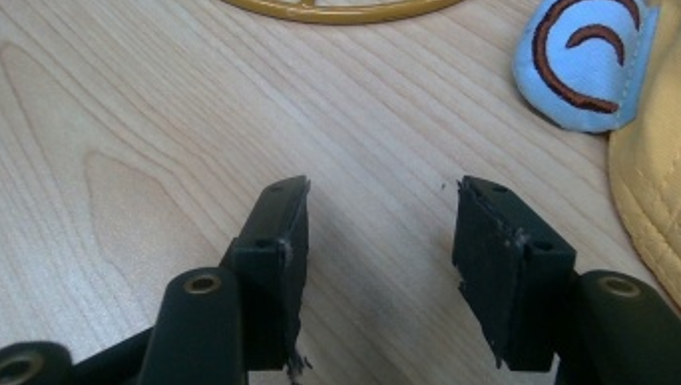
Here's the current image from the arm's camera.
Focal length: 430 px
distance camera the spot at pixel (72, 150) That's 13 centimetres.
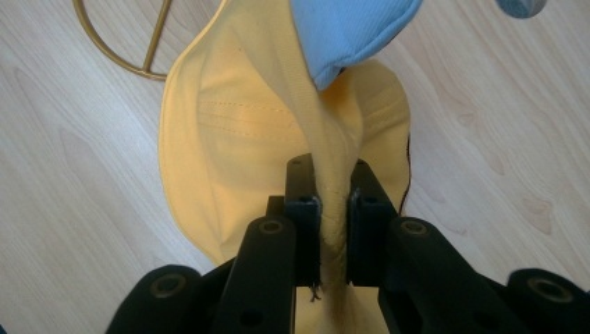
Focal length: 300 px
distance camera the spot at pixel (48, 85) That's 24 centimetres.
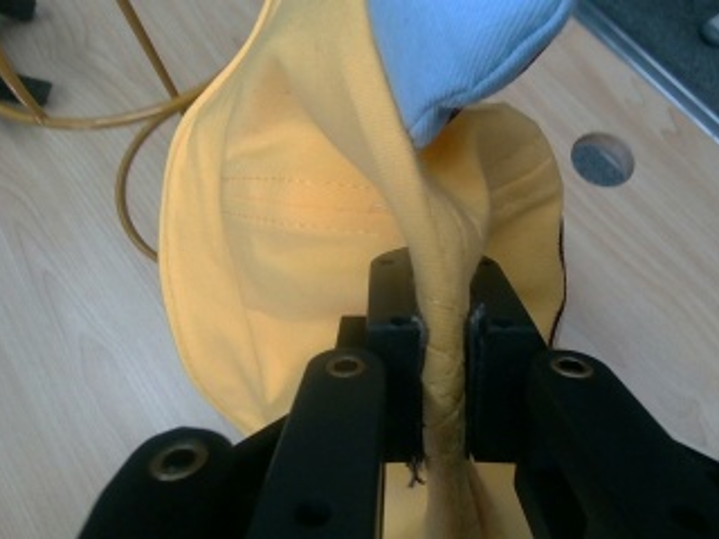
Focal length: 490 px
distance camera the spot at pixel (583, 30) That's 42 centimetres.
